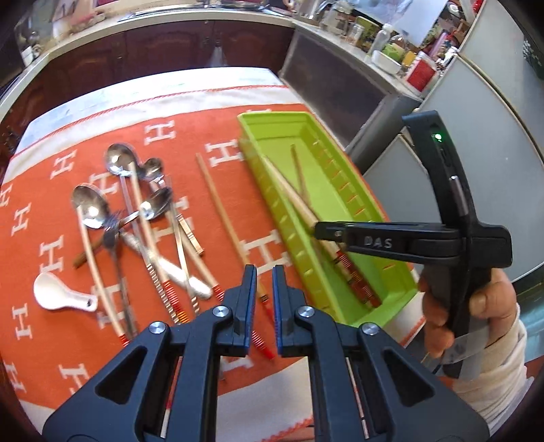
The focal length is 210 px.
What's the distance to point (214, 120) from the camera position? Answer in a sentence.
Point (214, 120) lies at roughly 30.5 centimetres from the camera.

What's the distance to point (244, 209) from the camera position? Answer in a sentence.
Point (244, 209) lies at roughly 24.3 centimetres from the camera.

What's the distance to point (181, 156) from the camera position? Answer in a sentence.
Point (181, 156) lies at roughly 25.6 centimetres from the camera.

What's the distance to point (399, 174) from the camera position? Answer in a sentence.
Point (399, 174) lies at roughly 54.6 centimetres from the camera.

